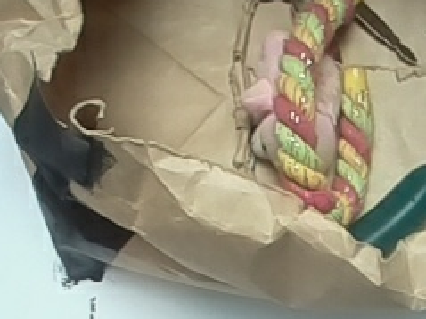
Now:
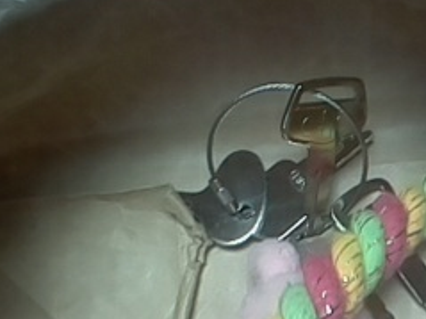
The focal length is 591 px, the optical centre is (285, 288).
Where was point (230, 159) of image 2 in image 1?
out of view
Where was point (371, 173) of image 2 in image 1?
out of view
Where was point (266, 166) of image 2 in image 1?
out of view
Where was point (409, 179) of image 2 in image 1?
out of view
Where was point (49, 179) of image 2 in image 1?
out of view
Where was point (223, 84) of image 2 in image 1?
out of view
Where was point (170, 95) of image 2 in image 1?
out of view
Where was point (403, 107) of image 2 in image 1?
out of view
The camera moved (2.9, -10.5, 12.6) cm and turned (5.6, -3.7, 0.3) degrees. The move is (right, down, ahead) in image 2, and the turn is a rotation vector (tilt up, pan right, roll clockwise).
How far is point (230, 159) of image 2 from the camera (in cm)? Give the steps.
Match in image 1: out of view, so can't triangulate
Depth by eye ≈ 19.5 cm
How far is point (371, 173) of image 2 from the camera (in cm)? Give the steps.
Match in image 1: out of view, so can't triangulate
Depth by eye ≈ 19.2 cm
